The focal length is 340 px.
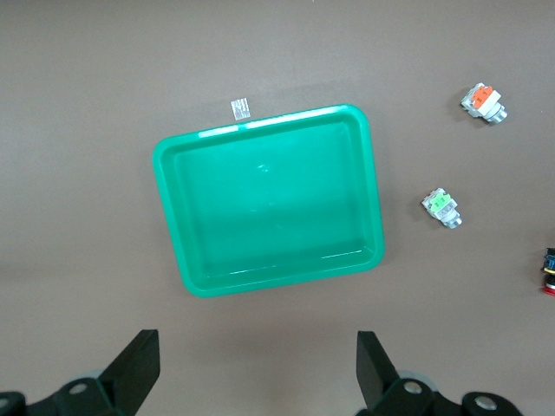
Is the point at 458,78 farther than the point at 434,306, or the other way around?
the point at 434,306

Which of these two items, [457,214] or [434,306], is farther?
[434,306]

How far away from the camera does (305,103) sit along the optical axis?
0.52 m

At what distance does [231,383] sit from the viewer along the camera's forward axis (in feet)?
2.08

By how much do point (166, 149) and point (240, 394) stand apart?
47.4 centimetres

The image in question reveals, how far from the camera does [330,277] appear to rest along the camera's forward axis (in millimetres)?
583

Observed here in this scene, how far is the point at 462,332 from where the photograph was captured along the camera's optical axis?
0.60m

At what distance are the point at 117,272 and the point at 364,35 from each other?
55.9 centimetres

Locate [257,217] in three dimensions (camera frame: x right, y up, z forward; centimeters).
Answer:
(-3.7, -1.0, 55.9)

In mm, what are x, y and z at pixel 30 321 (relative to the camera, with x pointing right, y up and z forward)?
(-457, -200, 610)

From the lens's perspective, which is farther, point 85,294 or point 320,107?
point 85,294

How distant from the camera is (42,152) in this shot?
0.54 m

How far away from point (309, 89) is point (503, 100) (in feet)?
0.99

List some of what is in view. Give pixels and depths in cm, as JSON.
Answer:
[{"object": "green tray", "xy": [260, 124], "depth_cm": 50.8}]

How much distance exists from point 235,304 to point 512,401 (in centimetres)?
55.8

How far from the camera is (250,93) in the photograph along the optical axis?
0.52 meters

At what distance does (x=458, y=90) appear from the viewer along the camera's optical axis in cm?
51.2

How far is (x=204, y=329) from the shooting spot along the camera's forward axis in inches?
23.97
